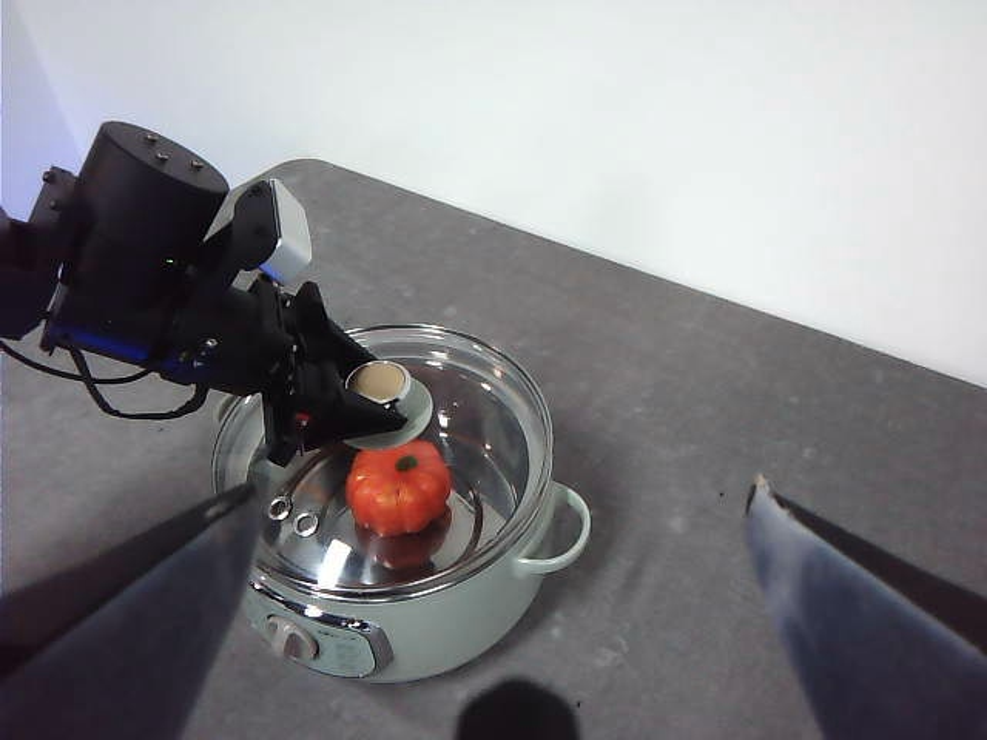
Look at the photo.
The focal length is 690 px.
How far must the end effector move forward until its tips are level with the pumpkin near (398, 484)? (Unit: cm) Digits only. 34.5
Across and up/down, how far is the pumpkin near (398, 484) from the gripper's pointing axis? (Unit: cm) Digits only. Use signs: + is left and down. +8.1, +20.2
